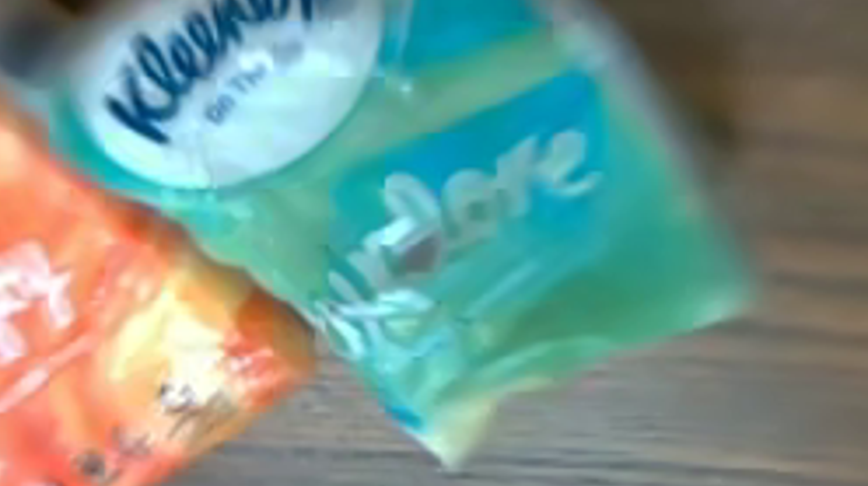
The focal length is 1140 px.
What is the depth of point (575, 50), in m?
0.125
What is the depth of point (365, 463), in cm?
18.3
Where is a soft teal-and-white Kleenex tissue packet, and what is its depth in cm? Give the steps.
Pixel: (355, 89)
Opposite edges: (261, 278), (594, 11)
Span in the image = √((594 − 261)² + (278 − 11)²) = 427 px
Real span ≈ 4.7 cm
Depth = focal length × real span / span in the image = 1140 × 4.7 / 427 = 12.5 cm
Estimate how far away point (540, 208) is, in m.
0.127
